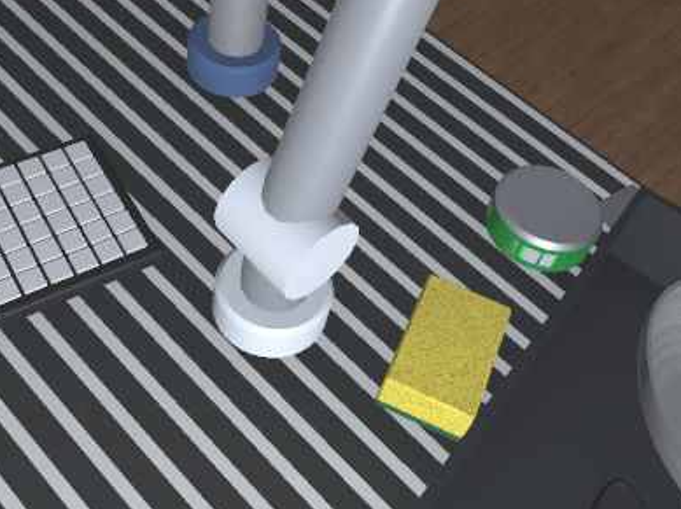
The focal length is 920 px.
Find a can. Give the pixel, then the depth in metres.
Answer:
(543,217), 0.709 metres

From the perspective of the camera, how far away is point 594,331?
0.695 m

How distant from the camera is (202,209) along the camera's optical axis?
703 mm

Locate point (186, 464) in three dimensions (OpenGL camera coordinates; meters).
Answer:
(-0.098, -0.132, -0.583)

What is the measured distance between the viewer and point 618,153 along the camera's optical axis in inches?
74.99

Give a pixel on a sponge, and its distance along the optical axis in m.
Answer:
(443, 357), 0.620 m

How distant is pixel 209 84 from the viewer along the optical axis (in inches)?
30.16

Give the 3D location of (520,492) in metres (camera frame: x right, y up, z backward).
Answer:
(0.115, -0.152, -0.610)

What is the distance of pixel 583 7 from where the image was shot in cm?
217.6

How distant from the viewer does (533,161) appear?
2.598 feet

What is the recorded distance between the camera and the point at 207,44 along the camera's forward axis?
29.96 inches

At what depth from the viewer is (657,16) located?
2.200m
